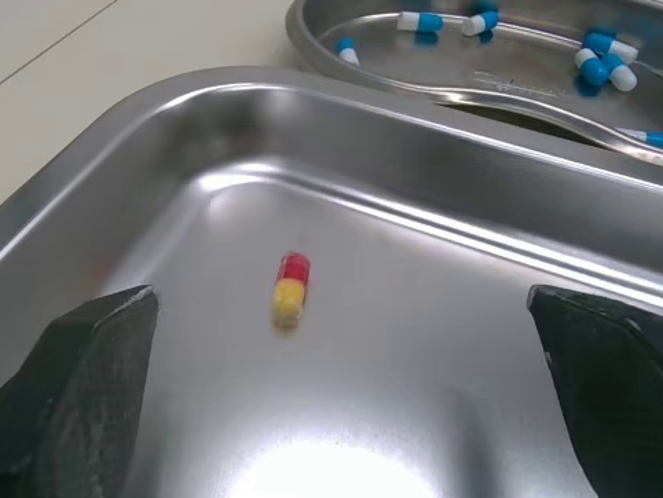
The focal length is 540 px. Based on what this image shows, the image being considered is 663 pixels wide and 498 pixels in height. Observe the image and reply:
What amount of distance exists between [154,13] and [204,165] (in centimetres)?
12.4

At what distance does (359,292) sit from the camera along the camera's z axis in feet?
0.471

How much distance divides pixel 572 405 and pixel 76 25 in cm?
23.5

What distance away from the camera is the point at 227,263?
0.477ft

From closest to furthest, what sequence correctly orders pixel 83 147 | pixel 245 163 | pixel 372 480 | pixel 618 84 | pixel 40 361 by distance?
pixel 40 361 → pixel 372 480 → pixel 83 147 → pixel 245 163 → pixel 618 84

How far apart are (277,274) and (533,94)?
131 mm

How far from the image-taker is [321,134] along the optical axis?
0.528ft

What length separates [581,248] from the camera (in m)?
0.153

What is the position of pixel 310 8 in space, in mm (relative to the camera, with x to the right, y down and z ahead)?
(-8, -91, 204)

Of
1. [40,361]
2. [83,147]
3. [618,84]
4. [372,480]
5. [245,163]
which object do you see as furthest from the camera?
[618,84]

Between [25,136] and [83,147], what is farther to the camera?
[25,136]

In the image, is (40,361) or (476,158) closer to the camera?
(40,361)

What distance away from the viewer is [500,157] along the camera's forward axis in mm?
152

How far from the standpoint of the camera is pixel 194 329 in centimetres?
13.1

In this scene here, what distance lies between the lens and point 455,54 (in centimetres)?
22.8

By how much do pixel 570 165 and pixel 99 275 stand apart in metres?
0.125

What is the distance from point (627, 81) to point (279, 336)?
176 millimetres

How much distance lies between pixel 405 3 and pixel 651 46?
10.1 centimetres

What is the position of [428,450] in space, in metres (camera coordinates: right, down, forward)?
(0.021, 0.043, 0.117)

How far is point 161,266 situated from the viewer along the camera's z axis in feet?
0.459

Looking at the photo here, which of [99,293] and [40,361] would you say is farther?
[99,293]

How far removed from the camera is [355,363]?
129mm

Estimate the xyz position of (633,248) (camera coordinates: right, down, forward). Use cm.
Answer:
(8.1, 0.0, 15.0)
